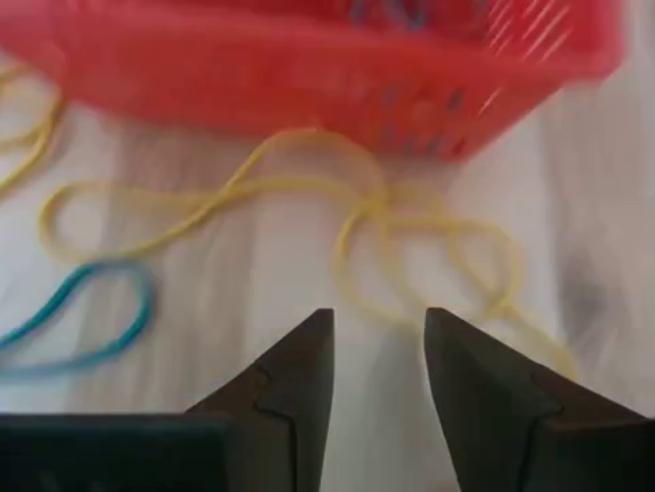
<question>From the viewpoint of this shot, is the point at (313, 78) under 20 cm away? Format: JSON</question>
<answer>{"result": true}</answer>
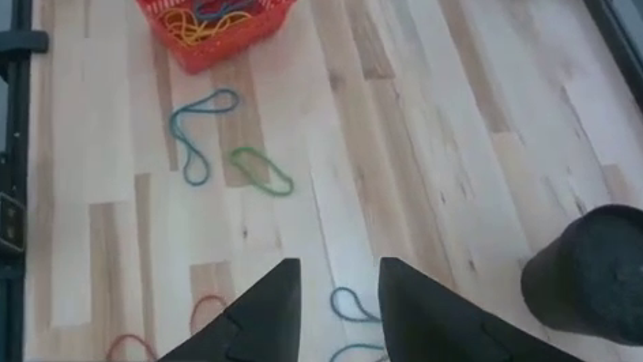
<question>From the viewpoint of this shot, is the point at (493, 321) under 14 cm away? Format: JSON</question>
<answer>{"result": true}</answer>
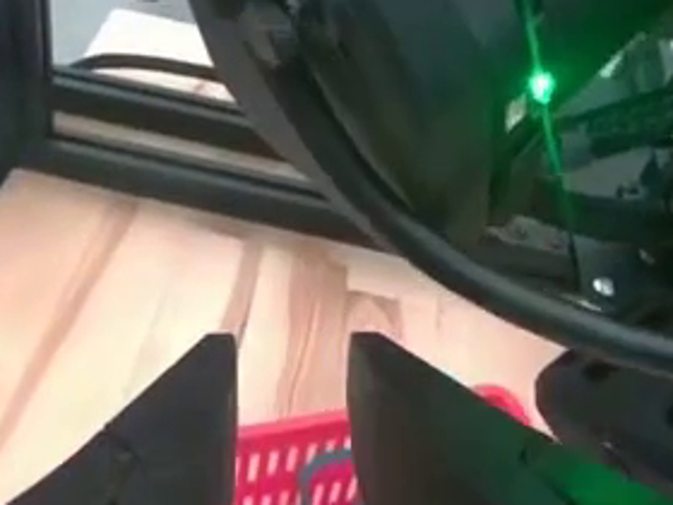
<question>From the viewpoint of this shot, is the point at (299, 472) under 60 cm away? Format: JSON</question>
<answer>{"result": true}</answer>
